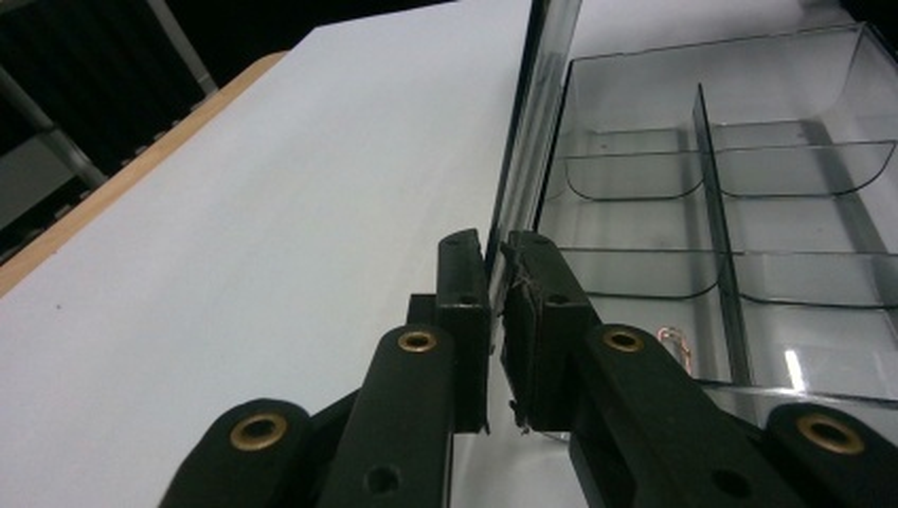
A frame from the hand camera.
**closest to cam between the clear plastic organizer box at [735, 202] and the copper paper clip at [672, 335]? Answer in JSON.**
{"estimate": "copper paper clip"}

